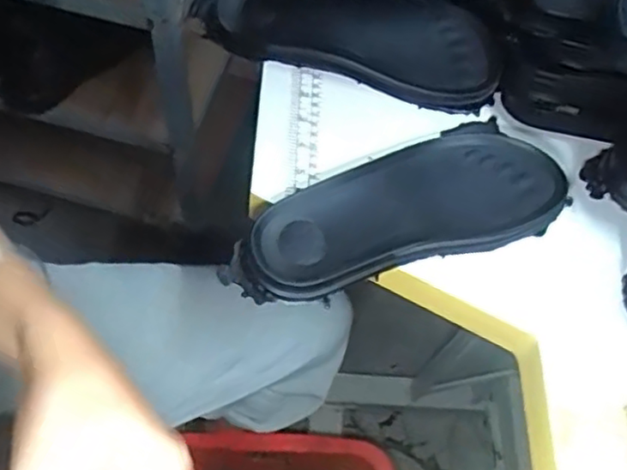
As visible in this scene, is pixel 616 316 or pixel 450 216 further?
pixel 616 316

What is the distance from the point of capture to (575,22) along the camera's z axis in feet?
1.55

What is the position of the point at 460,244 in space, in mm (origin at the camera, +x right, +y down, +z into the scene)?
(104, 7, 451)

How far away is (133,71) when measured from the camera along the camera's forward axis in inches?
34.83

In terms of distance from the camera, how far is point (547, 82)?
49.6cm

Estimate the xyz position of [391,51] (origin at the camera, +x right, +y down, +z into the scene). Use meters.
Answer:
(0.064, -0.151, 0.520)

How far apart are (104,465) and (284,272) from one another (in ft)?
0.60

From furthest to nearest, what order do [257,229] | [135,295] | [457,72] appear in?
[135,295]
[457,72]
[257,229]

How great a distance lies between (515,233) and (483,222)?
26 mm

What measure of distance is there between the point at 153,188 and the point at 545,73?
803 millimetres

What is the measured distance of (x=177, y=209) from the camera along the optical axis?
115.7 centimetres

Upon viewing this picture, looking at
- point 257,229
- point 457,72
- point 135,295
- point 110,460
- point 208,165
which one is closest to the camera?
point 110,460

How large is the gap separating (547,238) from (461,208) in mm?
111

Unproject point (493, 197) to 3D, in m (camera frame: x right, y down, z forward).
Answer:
(0.132, -0.027, 0.467)

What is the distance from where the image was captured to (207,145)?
1094mm

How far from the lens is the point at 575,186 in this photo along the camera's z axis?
495 mm

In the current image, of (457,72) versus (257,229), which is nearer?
(257,229)

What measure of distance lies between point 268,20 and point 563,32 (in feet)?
0.80

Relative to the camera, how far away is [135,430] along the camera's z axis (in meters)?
0.27

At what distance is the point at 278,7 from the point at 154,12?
23.3cm

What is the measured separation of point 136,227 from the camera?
3.837 ft

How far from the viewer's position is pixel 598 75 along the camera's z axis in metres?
0.48

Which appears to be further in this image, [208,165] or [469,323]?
[208,165]
